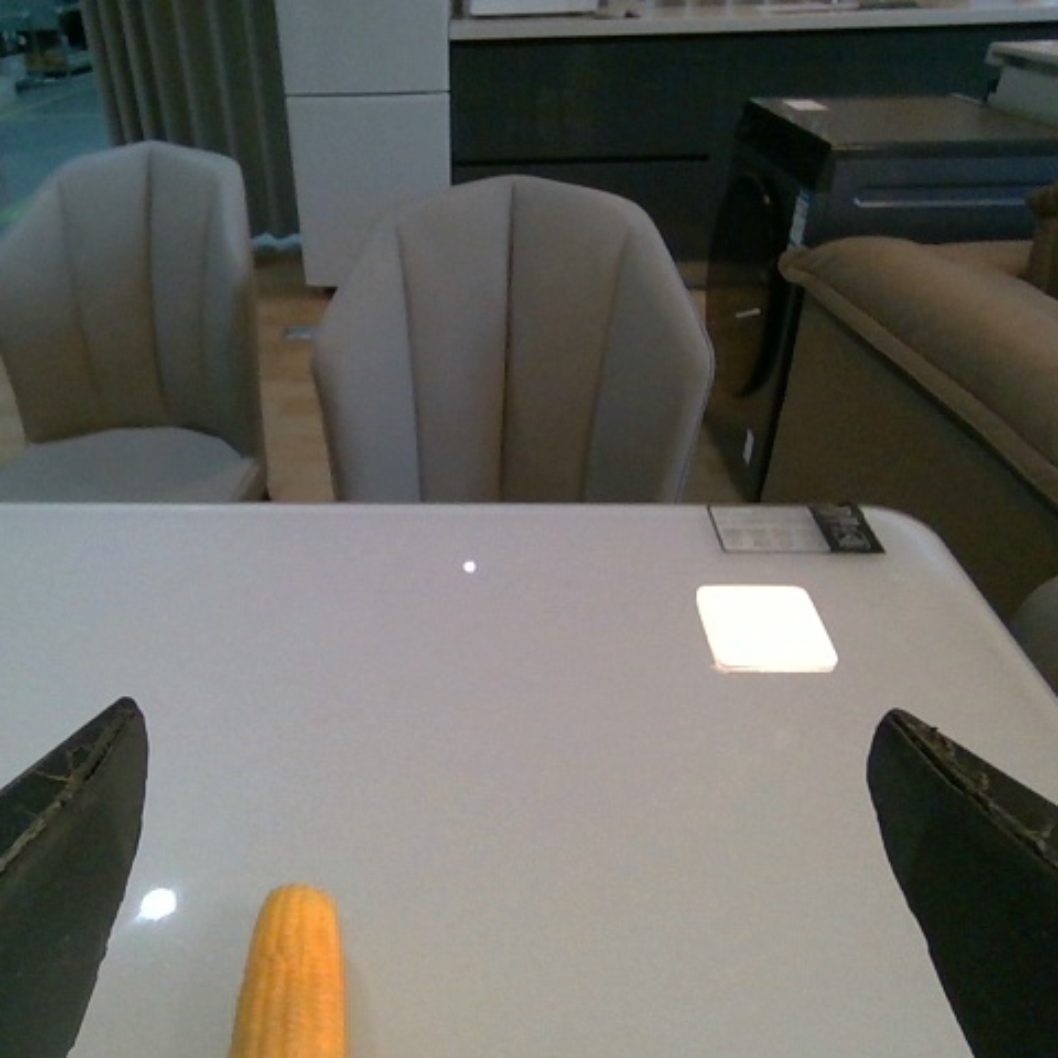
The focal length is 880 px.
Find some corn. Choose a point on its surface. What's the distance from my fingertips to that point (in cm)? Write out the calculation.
Where the fingertips would meet: at (503, 736), depth ≈ 10.0 cm
Corn: at (289, 970), depth ≈ 37.2 cm
Ahead = object depth − fingertip depth = 37.2 − 10.0 = 27.2 cm
Right of the fingertips ≈ -7.0 cm
Down from the fingertips ≈ 16.1 cm
Distance = √(ahead² + right² + down²) = √(27.2² + (-7.0)² + 16.1²) = 32.4 cm
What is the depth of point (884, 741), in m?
0.098
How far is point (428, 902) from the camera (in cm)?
45.6
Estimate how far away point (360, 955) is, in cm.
42.6
